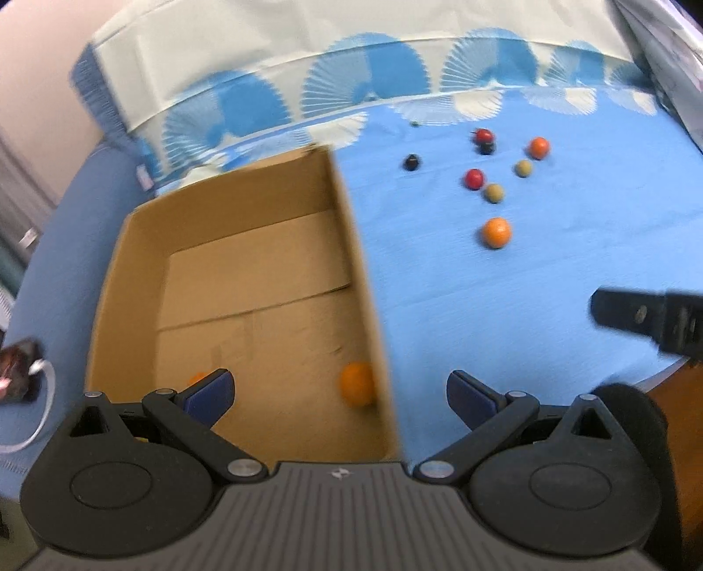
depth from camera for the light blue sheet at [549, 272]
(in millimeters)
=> 348 mm
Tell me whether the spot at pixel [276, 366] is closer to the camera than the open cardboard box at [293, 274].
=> yes
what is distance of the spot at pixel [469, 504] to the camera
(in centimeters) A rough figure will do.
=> 5 cm
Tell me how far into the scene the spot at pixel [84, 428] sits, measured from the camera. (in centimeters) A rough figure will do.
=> 7 cm
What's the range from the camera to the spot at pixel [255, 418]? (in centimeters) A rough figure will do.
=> 31 cm
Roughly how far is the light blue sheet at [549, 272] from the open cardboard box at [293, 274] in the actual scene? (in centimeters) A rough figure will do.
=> 32 cm
